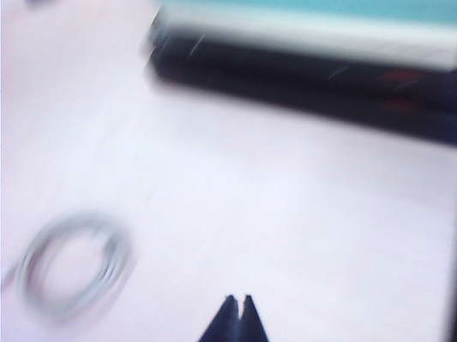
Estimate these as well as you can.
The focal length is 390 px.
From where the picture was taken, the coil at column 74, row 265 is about 30 centimetres away.
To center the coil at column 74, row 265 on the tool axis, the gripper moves 15 centimetres left and 15 centimetres down.
